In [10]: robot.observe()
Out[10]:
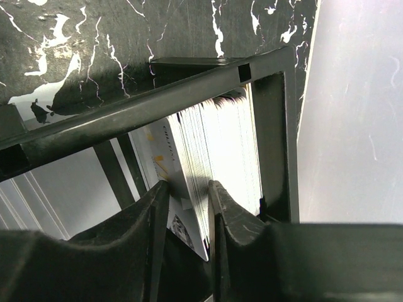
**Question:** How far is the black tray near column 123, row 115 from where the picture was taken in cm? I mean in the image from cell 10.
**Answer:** 9.0 centimetres

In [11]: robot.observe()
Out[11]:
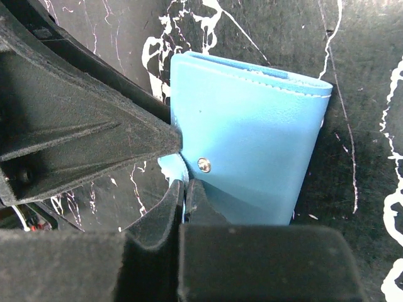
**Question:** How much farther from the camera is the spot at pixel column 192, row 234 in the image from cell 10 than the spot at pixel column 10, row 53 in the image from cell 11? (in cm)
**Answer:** 5.8 centimetres

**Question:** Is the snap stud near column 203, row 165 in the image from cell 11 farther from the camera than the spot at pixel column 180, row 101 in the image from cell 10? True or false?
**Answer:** true

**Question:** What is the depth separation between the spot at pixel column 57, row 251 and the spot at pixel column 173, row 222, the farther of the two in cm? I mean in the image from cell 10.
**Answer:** 12.0 centimetres

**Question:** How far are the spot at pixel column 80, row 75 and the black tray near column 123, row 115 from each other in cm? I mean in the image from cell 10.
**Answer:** 7.9 centimetres

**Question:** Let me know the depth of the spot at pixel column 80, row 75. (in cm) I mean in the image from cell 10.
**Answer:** 15.0 centimetres

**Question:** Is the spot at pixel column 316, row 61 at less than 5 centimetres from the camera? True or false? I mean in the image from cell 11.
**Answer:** false

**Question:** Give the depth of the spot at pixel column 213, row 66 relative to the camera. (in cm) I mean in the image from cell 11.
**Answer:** 11.7 centimetres

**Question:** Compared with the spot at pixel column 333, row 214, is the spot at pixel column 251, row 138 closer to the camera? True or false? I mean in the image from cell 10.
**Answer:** true

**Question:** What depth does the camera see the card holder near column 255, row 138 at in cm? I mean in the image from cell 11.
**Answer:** 11.7 centimetres

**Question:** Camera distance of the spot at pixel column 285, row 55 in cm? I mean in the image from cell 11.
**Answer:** 11.7 centimetres

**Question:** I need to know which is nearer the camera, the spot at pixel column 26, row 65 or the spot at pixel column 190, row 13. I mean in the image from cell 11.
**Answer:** the spot at pixel column 26, row 65

